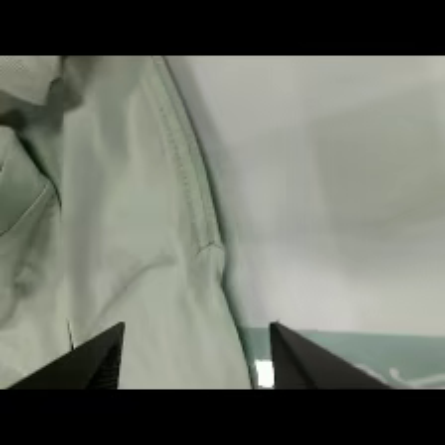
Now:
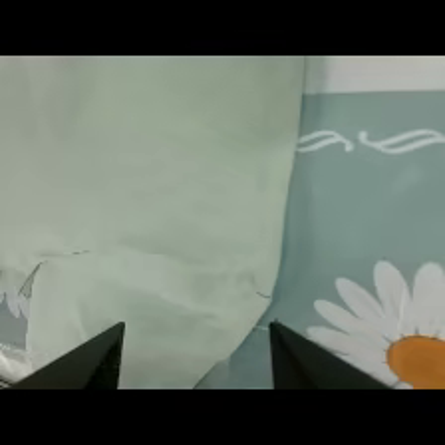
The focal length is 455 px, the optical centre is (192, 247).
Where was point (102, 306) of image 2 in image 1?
out of view
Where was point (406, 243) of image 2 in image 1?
out of view
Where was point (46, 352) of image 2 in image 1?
out of view
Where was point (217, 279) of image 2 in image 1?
out of view
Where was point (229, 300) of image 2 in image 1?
out of view
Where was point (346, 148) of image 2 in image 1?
hidden
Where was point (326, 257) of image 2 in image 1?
out of view
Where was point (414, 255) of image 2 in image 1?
out of view
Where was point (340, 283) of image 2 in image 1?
out of view
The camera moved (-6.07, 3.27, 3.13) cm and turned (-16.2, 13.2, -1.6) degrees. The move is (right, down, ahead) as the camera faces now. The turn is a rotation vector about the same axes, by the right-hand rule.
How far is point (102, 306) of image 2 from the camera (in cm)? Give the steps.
Match in image 1: out of view, so can't triangulate
Estimated depth ≈ 32.2 cm
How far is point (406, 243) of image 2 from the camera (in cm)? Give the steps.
Match in image 1: out of view, so can't triangulate
Estimated depth ≈ 19.6 cm
